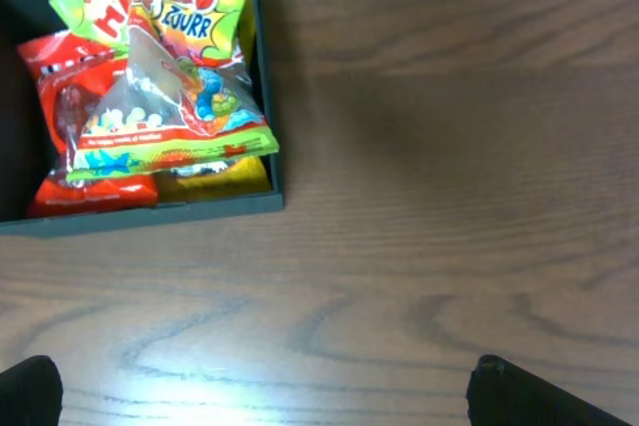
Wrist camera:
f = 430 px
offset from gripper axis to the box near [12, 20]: 194 millimetres to the left and 86 millimetres up
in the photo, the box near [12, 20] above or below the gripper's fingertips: above
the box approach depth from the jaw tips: 291 millimetres
